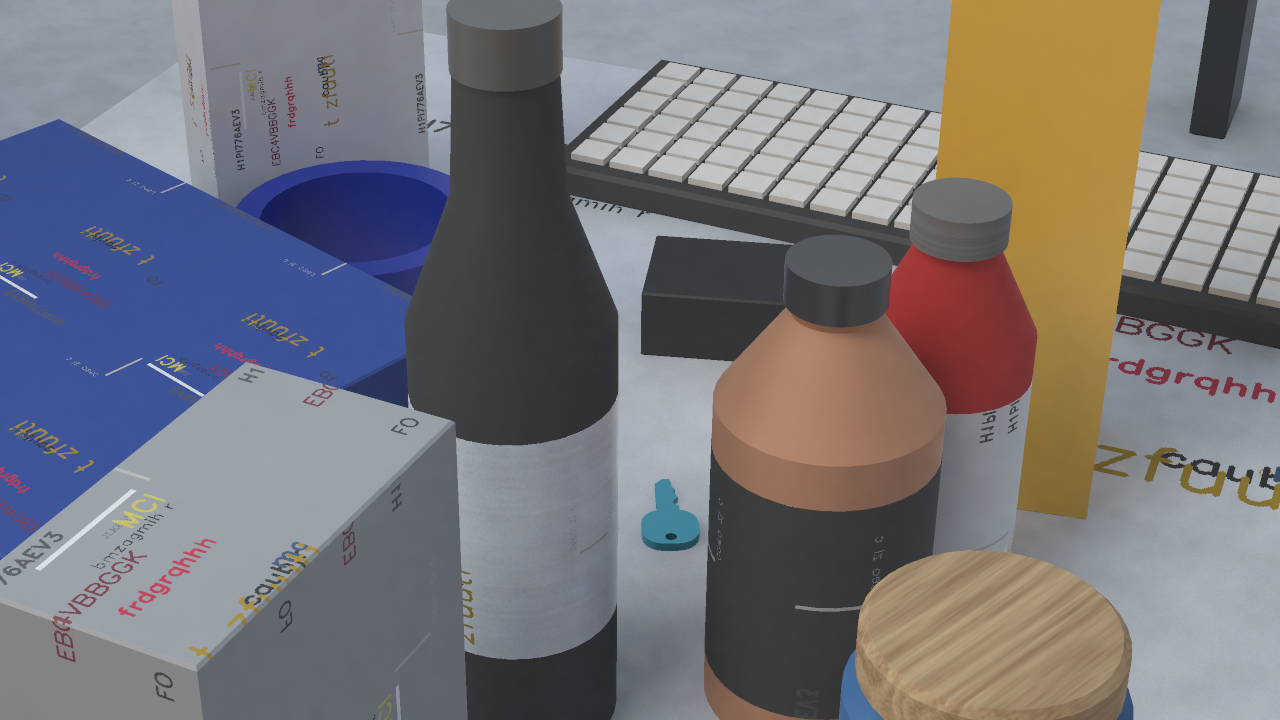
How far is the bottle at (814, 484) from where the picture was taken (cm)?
60.7
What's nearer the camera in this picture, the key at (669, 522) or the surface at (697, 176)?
key at (669, 522)
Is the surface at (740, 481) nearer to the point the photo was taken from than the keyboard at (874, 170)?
yes
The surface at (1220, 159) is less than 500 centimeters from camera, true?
yes
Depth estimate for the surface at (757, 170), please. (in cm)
95.9
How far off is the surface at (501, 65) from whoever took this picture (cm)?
55.2
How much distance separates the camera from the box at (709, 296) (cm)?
84.0
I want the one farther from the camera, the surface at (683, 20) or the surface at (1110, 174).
surface at (683, 20)
